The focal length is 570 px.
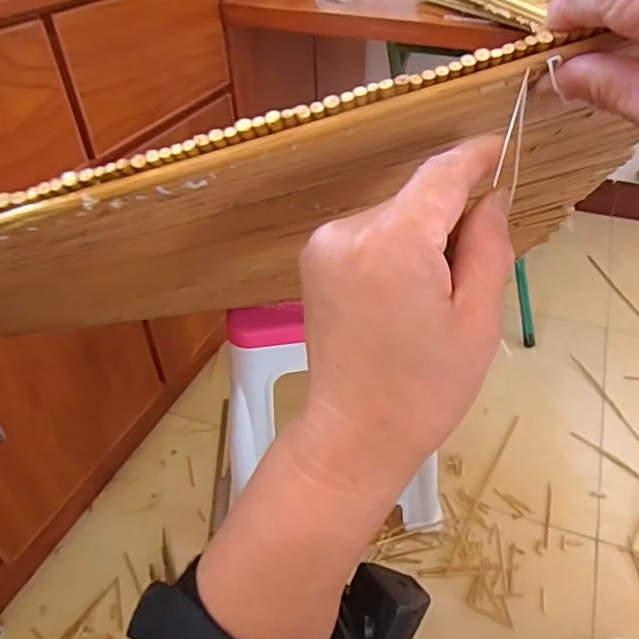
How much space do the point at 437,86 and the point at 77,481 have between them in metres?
0.90

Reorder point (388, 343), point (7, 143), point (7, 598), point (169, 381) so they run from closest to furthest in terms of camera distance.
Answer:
1. point (388, 343)
2. point (7, 143)
3. point (7, 598)
4. point (169, 381)

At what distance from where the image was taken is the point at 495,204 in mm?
205

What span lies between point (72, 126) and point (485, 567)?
0.88 m

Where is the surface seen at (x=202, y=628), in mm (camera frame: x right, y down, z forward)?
(-40, 110, 209)

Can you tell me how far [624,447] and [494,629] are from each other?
43.8 cm

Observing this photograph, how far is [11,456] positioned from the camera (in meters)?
0.80

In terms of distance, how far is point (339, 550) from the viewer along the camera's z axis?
198mm

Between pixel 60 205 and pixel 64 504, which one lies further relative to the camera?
pixel 64 504

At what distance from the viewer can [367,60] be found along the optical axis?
1.58 m

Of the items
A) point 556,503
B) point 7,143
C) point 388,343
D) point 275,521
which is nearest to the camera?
point 388,343

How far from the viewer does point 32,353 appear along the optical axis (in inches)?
31.33

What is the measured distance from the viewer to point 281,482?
20.7cm

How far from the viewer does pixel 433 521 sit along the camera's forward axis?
94.0 cm

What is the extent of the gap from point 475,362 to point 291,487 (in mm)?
79

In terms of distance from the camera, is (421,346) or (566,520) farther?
(566,520)

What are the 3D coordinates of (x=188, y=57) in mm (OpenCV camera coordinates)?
(-213, -444, 987)

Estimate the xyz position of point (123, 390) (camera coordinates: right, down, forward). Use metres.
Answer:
(-0.311, 0.115, 0.970)

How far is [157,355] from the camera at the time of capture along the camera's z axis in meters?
1.03

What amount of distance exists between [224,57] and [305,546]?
39.81 inches

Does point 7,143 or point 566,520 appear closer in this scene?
point 7,143

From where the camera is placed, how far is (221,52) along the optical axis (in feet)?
3.37

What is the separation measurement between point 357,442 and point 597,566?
2.885 ft
